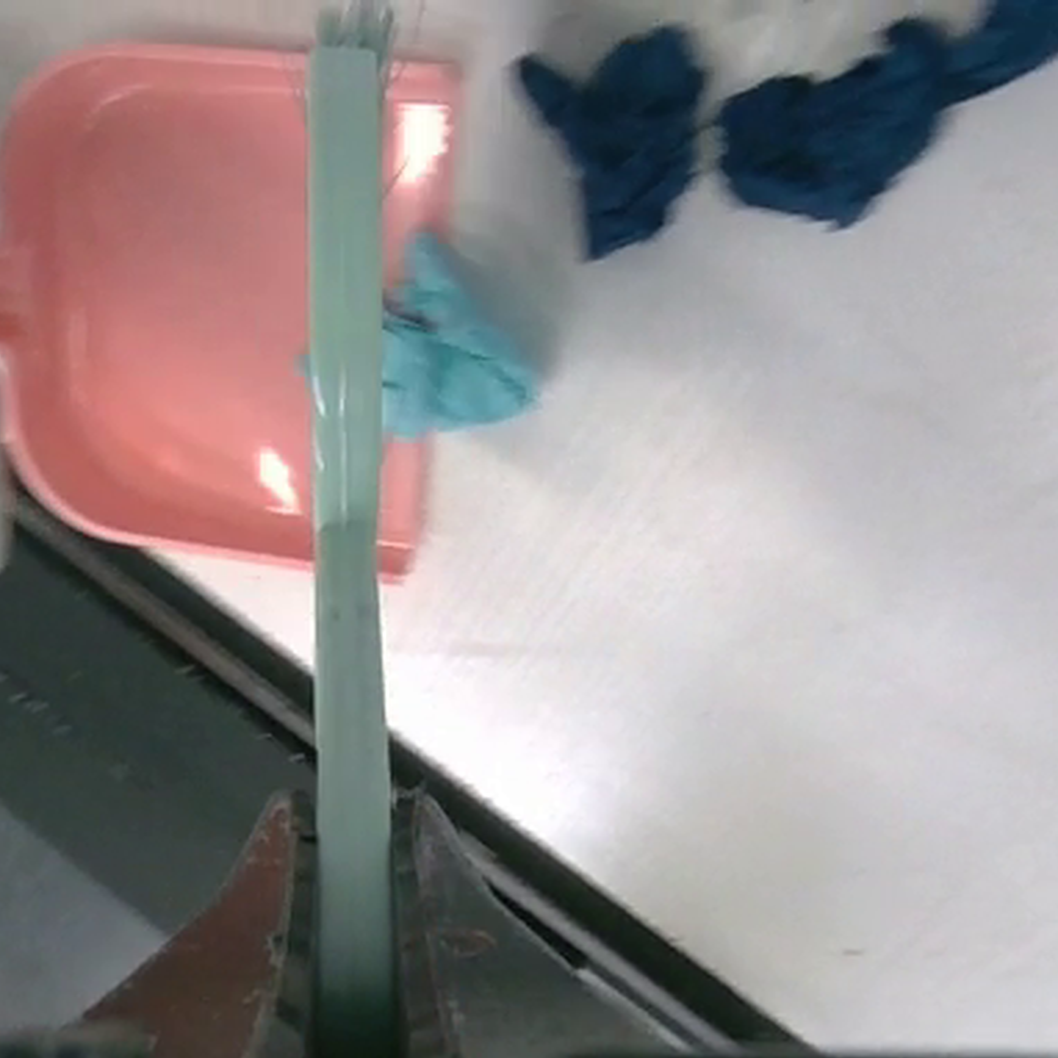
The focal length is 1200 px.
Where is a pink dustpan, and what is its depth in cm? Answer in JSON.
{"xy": [131, 292], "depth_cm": 37.9}
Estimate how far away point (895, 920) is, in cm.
36.4
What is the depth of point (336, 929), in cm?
10.4
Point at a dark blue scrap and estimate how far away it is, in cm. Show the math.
Pixel: (619, 112)
Edges: (570, 154), (699, 104)
Span in the image = √((699 − 570)² + (154 − 104)²) = 138 px
Physical span ≈ 3.2 cm
Distance from the camera = focal length × physical span ÷ span in the image = 1200 × 3.2 ÷ 138 = 27.8 cm
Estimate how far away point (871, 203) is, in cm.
27.3
